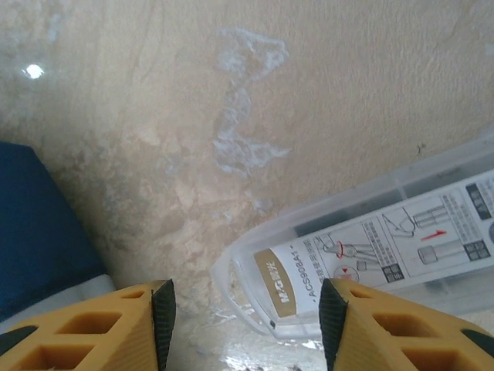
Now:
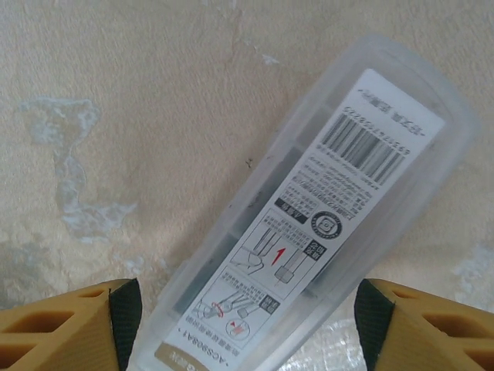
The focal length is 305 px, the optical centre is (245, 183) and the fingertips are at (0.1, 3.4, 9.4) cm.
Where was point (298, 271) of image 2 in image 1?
[444, 260]
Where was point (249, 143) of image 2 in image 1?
[429, 128]
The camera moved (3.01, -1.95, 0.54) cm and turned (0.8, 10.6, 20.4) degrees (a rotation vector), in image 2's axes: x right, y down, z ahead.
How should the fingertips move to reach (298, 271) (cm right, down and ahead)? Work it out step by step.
Same point in image 1: (444, 260)
Lens distortion: small
Corrected for the turn = (444, 260) rotated by (-0.8, -10.6, -20.4) degrees = (386, 199)
Shift in x = 386 - 298 = 88 px
Pixels from centre = 386 - 245 = 141 px
Depth = (focal length * move right - pixels from centre * move ahead) / shift = (305 * 3.01 - 141 * 0.54) / 88 = (918.05 - 76.14) / 88 = 841.91 / 88 = 9.6 cm
Right of the camera = (x - centre x) * depth / focal length = (298 - 245) * 9.6 / 305 = 1.7 cm
Down from the camera = (y - centre y) * depth / focal length = (271 - 183) * 9.6 / 305 = 2.8 cm
Offset = (right, down, depth) - fingertips = (1.7, 2.8, 9.6) - (0.1, 3.4, 9.4) = (1.6, -0.6, 0.2) cm
Would the fingertips close on that exact spot? yes
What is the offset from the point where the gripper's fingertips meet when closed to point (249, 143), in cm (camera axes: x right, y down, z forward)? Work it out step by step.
Same point in image 1: (429, 128)
Lens distortion: small
Corrected for the turn = (429, 128) rotated by (-0.8, -10.6, -20.4) degrees = (333, 90)
Shift in x = 333 - 249 = 84 px
Pixels from centre = 333 - 245 = 88 px
Depth = (focal length * move right - pixels from centre * move ahead) / shift = (305 * 3.01 - 88 * 0.54) / 84 = (918.05 - 47.52) / 84 = 870.53 / 84 = 10.4 cm
Right of the camera = (x - centre x) * depth / focal length = (249 - 245) * 10.4 / 305 = 0.1 cm
Down from the camera = (y - centre y) * depth / focal length = (143 - 183) * 10.4 / 305 = -1.4 cm
Offset = (right, down, depth) - fingertips = (0.1, -1.4, 10.4) - (0.1, 3.4, 9.4) = (0.0, -4.8, 1.0) cm
Would the fingertips close on that exact spot? no
